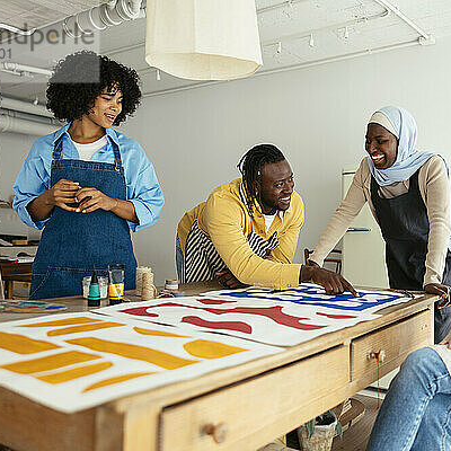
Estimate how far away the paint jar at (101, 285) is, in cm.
181.7
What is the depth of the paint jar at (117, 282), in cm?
172.6
